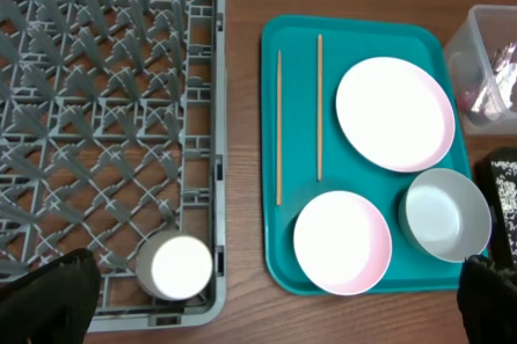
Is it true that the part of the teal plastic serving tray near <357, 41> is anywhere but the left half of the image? yes
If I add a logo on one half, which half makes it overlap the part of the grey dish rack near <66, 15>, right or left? left
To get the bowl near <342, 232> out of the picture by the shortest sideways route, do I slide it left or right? right
